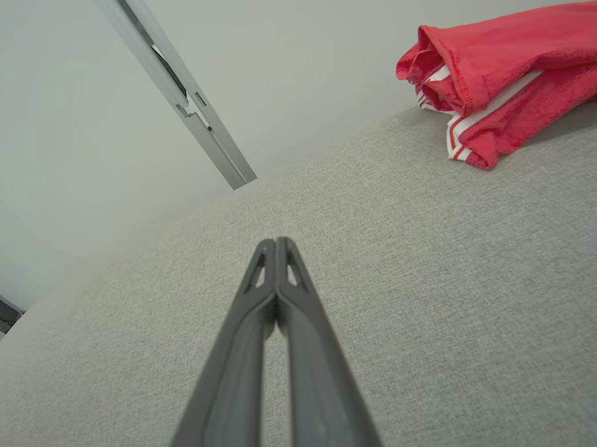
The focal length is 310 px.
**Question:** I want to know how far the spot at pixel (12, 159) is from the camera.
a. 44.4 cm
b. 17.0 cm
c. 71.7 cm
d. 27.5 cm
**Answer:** c

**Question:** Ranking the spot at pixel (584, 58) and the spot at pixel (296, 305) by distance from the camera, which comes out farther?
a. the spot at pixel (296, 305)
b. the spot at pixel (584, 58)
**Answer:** b

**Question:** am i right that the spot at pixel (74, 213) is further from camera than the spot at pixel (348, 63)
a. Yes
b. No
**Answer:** a

